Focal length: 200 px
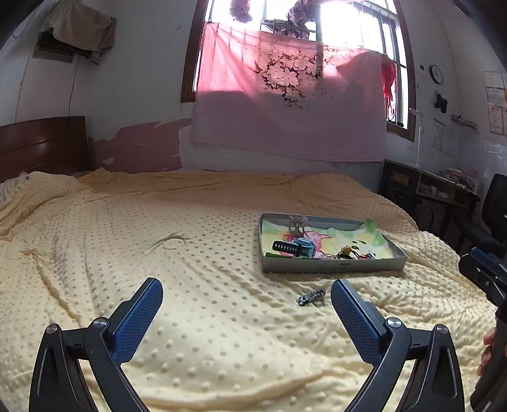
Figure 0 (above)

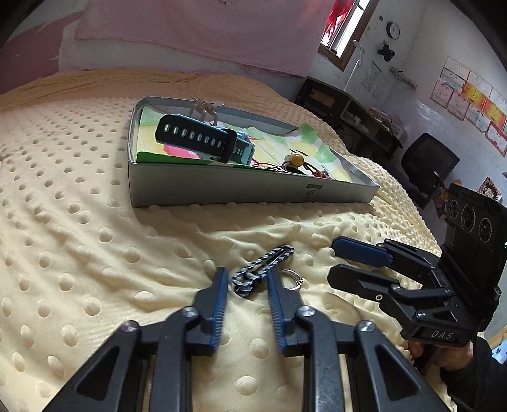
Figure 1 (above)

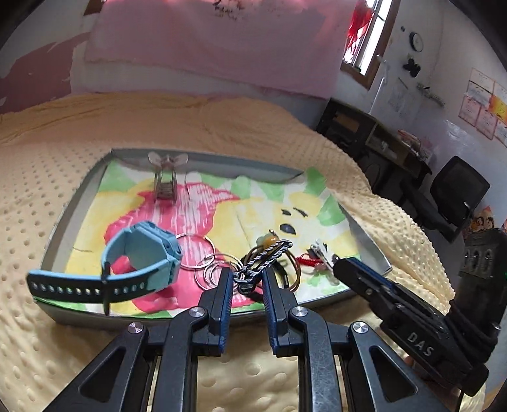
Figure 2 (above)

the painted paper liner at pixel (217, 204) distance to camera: 0.256m.
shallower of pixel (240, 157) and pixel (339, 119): Pixel (240, 157).
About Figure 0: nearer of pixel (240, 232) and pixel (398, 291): Pixel (398, 291).
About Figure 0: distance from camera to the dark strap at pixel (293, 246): 0.355m.
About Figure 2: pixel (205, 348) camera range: 0.060m.
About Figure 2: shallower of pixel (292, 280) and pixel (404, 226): Pixel (292, 280).
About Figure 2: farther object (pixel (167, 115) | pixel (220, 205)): Pixel (167, 115).
